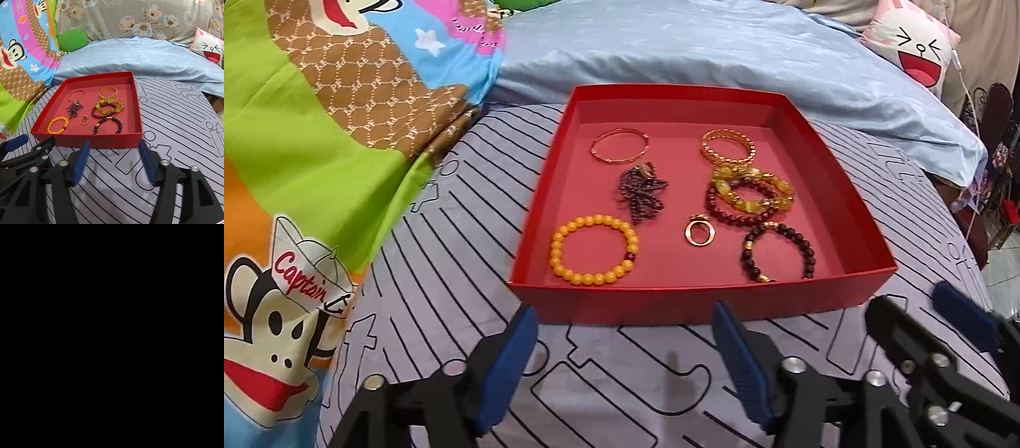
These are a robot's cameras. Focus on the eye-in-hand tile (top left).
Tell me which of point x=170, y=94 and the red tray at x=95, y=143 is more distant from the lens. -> point x=170, y=94
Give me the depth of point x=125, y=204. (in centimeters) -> 11.9 cm
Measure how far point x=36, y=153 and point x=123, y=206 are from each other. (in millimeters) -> 145 mm
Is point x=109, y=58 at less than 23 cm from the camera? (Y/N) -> N
